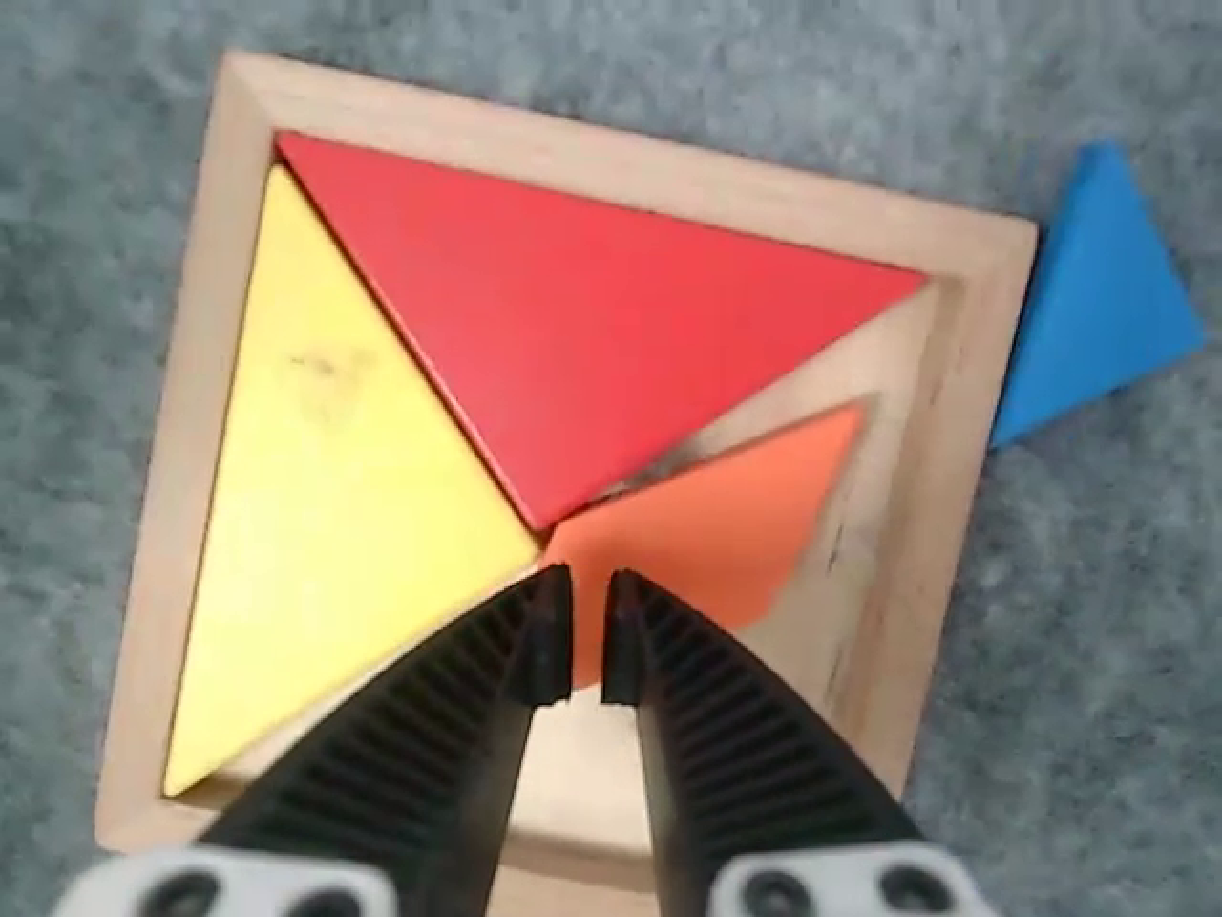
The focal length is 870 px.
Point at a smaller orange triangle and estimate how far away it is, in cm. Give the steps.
Location: (716, 526)
Endpoints: (688, 471), (750, 623)
Span in pixels = √((750 − 688)² + (623 − 471)²) = 164 px
Actual span ≈ 2.6 cm
Depth = focal length × actual span / span in pixels = 870 × 2.6 / 164 = 13.8 cm
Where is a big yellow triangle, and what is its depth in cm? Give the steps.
Location: (327, 497)
Endpoints: (216, 479), (527, 533)
Span in pixels = √((527 − 216)² + (533 − 479)²) = 316 px
Actual span ≈ 4.8 cm
Depth = focal length × actual span / span in pixels = 870 × 4.8 / 316 = 13.2 cm
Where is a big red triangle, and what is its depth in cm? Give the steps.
Location: (575, 308)
Endpoints: (529, 527), (602, 203)
Span in pixels = √((602 − 529)² + (527 − 203)²) = 332 px
Actual span ≈ 4.9 cm
Depth = focal length × actual span / span in pixels = 870 × 4.9 / 332 = 12.8 cm
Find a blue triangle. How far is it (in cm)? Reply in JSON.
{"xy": [1098, 287], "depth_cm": 12.7}
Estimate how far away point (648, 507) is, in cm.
13.1
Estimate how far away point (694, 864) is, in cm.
7.7
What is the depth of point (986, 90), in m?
0.134
